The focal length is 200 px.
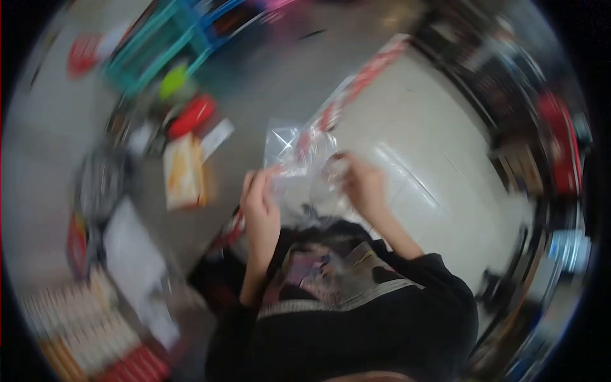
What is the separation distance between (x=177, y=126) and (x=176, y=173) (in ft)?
0.533

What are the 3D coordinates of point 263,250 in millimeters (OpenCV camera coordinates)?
(-52, 85, 280)

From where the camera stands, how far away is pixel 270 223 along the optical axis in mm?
277

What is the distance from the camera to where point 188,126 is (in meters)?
0.524

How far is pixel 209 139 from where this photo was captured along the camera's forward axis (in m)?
0.530

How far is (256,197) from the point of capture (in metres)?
0.271

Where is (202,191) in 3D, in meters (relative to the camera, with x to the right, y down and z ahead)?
(-0.261, -0.004, 0.489)

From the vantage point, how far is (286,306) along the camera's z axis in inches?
8.24

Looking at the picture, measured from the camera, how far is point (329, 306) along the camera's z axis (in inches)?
8.22

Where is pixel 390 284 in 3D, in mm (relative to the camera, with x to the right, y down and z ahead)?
(113, 113, 204)

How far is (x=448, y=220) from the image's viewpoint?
1.130m

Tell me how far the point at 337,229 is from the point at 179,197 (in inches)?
16.57

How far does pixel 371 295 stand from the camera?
20.2 cm

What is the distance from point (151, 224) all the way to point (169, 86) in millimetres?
452

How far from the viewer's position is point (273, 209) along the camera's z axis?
0.283 metres
